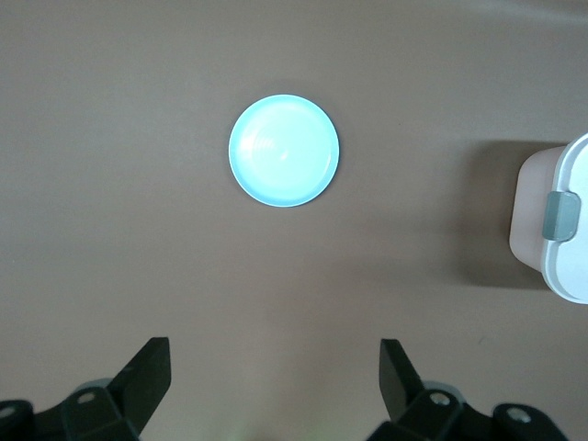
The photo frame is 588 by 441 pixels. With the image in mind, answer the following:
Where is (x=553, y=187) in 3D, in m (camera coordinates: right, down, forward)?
(0.341, -0.049, 0.470)

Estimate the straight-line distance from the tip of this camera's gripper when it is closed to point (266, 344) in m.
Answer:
0.530

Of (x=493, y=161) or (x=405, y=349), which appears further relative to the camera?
(x=405, y=349)

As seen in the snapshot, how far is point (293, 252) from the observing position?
63.9 centimetres

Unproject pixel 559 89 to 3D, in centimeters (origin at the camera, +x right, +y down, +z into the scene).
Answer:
(43.6, -22.4, 58.7)

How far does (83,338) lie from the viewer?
0.675m

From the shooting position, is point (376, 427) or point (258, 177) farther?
point (376, 427)

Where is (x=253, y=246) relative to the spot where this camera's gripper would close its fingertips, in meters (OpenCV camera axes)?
(-0.068, -0.022, 0.475)

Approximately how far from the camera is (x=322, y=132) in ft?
1.974

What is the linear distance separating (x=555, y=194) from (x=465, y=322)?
0.946ft

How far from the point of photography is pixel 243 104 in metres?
0.605

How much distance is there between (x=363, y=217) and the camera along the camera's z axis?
0.627 metres

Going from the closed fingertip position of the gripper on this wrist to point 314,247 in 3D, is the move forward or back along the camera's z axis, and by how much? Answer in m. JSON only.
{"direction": "forward", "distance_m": 0.473}

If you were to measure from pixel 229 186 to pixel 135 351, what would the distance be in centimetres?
36.7

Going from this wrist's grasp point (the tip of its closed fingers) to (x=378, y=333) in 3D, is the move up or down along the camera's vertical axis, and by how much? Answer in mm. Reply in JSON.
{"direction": "down", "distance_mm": 138}

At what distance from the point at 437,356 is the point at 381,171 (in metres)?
0.360

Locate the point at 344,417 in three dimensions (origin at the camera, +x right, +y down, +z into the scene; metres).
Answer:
(0.091, 0.374, 0.685)

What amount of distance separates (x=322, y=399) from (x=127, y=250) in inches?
18.18

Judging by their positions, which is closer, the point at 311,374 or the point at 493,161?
the point at 493,161

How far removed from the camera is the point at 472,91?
0.591m

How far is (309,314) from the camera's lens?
2.149 feet

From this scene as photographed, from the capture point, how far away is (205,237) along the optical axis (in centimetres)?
64.0

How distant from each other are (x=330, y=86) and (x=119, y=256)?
1.580 ft

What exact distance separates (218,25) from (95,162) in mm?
318

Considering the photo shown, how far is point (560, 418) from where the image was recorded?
2.206ft
